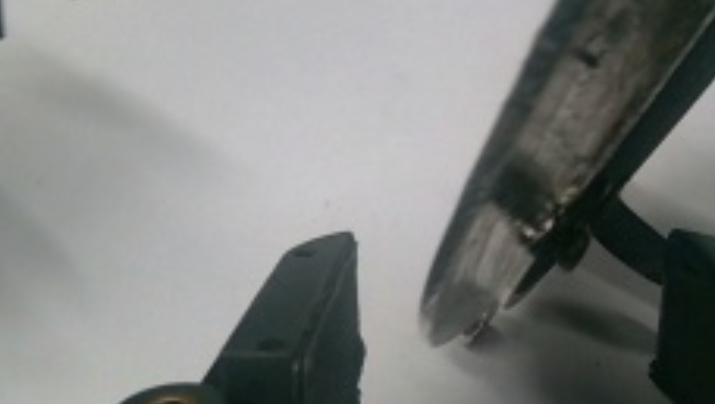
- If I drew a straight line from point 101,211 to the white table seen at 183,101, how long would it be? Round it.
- about 0.05 m
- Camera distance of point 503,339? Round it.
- about 0.16 m
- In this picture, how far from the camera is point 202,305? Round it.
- about 0.18 m
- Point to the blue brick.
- not in this picture
